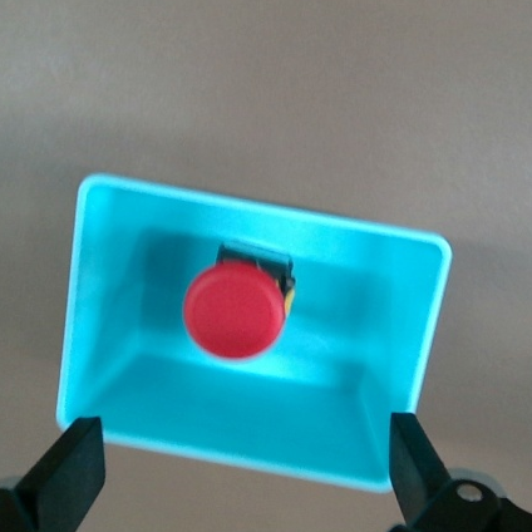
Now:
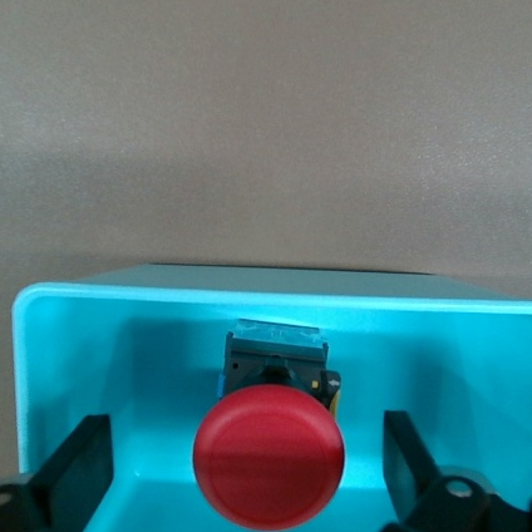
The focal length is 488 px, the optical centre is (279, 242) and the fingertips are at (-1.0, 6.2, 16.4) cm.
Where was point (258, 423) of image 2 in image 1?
[230, 286]
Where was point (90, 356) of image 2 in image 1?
[120, 244]
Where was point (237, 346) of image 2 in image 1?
[225, 251]
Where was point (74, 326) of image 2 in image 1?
[113, 216]
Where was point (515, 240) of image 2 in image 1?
[449, 208]
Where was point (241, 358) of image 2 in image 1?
[227, 257]
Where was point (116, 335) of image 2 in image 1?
[138, 236]
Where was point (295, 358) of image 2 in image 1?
[266, 264]
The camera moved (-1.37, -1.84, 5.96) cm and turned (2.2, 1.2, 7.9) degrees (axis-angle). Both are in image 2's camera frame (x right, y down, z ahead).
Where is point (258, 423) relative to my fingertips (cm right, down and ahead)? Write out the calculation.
In image 1: (230, 286)
Lens distortion: small
Corrected for the turn = (230, 286) rotated by (-2.2, -1.2, -7.9) degrees = (227, 312)
Disparity in y = 312 - 423 = -111 px
Pixels from centre = 312 - 242 = 70 px
Depth = (focal length * move down - pixels from centre * move ahead) / disparity = (488 * (-1.84) - 70 * 5.96) / (-111) = (-897.92 - 417.2) / (-111) = -1315.12 / (-111) = 11.8 cm
Right of the camera = (x - centre x) * depth / focal length = (258 - 279) * 11.8 / 488 = -0.5 cm
Down from the camera = (y - centre y) * depth / focal length = (423 - 242) * 11.8 / 488 = 4.4 cm
Offset = (right, down, depth) - fingertips = (-0.5, 4.4, 11.8) - (-1.0, 6.2, 16.4) = (0.5, -1.8, -4.6) cm
Would the fingertips close on that exact spot? no
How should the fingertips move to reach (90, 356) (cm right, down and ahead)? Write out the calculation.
In image 1: (120, 244)
Lens distortion: small
Corrected for the turn = (120, 244) rotated by (-2.2, -1.2, -7.9) degrees = (111, 286)
Disparity in y = 286 - 356 = -70 px
Pixels from centre = 286 - 242 = 44 px
Depth = (focal length * move down - pixels from centre * move ahead) / disparity = (488 * (-1.84) - 44 * 5.96) / (-70) = (-897.92 - 262.24) / (-70) = -1160.16 / (-70) = 16.6 cm
Right of the camera = (x - centre x) * depth / focal length = (90 - 279) * 16.6 / 488 = -6.4 cm
Down from the camera = (y - centre y) * depth / focal length = (356 - 242) * 16.6 / 488 = 3.9 cm
Offset = (right, down, depth) - fingertips = (-6.4, 3.9, 16.6) - (-1.0, 6.2, 16.4) = (-5.4, -2.3, 0.2) cm
Would the fingertips close on that exact spot? no
